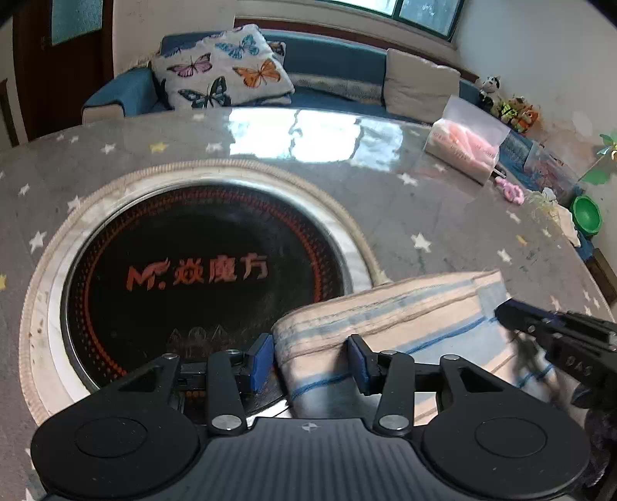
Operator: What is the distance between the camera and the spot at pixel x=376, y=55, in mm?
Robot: 1392 mm
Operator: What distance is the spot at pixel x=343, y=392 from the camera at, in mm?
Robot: 140 mm
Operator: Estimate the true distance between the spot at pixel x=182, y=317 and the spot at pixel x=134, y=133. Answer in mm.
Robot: 319 mm
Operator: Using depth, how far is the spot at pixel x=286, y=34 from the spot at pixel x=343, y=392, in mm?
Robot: 1844 mm
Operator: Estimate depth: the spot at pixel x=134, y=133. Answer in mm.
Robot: 324 mm
